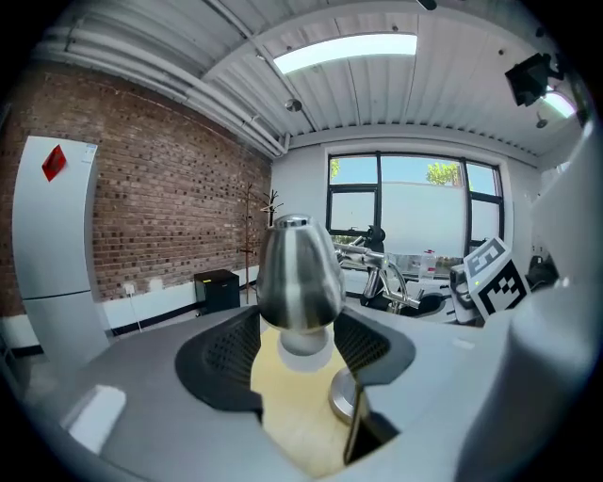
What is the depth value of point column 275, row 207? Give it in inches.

101.4 inches.

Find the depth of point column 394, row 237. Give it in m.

2.179 metres.

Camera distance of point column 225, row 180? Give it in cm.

188.9 centimetres.

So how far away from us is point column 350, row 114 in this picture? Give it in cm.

173.4 centimetres.

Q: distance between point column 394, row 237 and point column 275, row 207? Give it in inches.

85.7 inches.

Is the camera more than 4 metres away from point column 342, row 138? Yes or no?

No.

